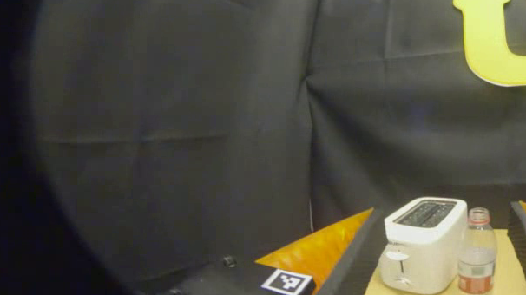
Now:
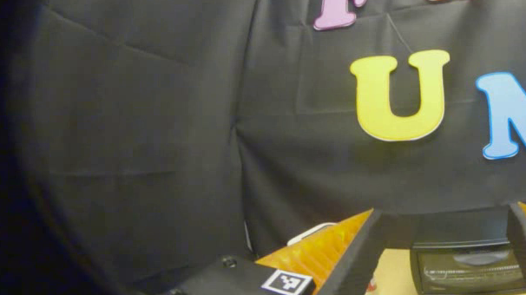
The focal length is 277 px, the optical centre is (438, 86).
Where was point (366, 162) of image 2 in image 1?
[473, 117]
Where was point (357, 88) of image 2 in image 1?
[463, 24]
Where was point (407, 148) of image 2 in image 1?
[525, 98]
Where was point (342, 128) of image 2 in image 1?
[444, 74]
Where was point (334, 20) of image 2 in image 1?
out of view
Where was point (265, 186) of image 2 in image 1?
[340, 150]
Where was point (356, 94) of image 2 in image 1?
[462, 30]
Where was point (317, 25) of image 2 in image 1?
out of view
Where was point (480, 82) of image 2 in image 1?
out of view
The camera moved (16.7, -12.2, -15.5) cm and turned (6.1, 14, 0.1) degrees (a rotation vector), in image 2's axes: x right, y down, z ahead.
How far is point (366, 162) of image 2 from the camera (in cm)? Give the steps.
Same point in image 1: (473, 117)
Lens distortion: too large to triangulate
Depth ~ 88.4 cm
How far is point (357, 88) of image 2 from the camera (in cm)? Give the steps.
Same point in image 1: (463, 24)
Lens distortion: too large to triangulate
Depth ~ 95.5 cm
